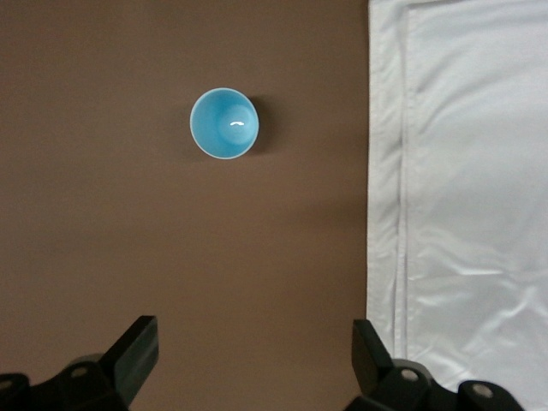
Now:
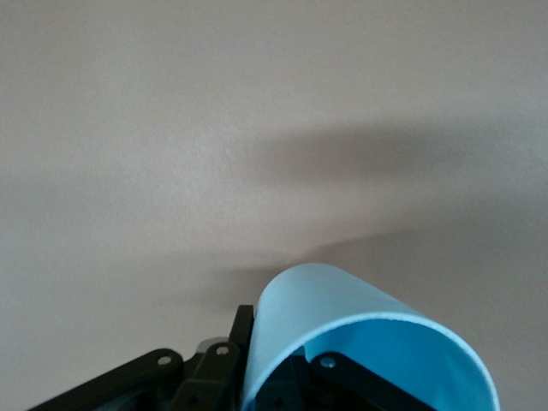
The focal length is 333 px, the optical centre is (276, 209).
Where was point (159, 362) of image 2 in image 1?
on the gripper
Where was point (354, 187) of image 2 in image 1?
[248, 74]
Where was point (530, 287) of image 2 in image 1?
[326, 121]
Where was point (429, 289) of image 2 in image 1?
[283, 123]
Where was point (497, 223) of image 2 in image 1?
[311, 91]
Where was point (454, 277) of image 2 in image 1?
[293, 117]
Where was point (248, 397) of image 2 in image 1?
on the gripper
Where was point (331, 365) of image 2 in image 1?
on the gripper
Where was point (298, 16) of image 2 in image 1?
out of view
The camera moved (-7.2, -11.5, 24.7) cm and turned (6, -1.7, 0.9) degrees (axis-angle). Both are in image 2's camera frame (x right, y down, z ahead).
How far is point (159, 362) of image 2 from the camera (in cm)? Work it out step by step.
Match in image 1: it moves with the camera, so can't triangulate
Estimated depth ≈ 10.8 cm
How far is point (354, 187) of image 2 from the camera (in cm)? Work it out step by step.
Match in image 1: (248, 74)
Lens distortion: small
Without the rotation = (248, 74) rotated by (-6, 1.7, -0.9) degrees = (257, 114)
Shift in x = 257 - 354 = -97 px
Pixels from centre = 257 - 276 = -19 px
Depth = (focal length × move right - pixels from centre × move ahead) / shift = (333 × (-7.2) - (-19) × 24.7) / (-97) = (-2397.6 - (-469.3)) / (-97) = -1928.3 / (-97) = 19.9 cm
